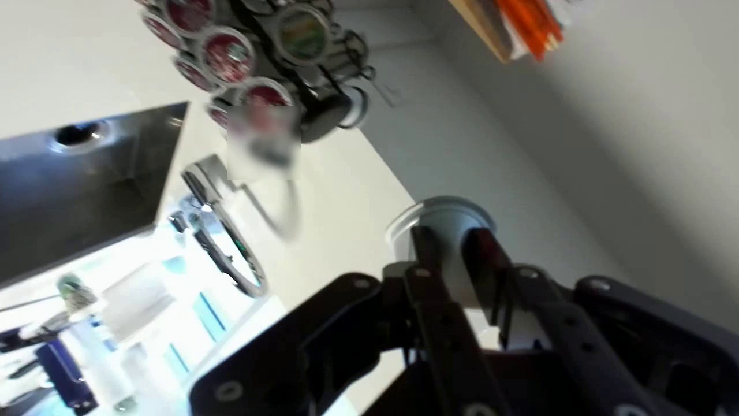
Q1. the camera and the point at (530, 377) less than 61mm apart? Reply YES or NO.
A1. NO

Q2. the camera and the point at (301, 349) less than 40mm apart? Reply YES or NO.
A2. NO

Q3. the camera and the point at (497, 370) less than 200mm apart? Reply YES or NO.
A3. YES

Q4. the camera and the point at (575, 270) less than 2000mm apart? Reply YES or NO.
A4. YES

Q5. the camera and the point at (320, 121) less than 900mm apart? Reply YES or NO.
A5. YES

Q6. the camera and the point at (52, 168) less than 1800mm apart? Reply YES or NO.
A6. YES

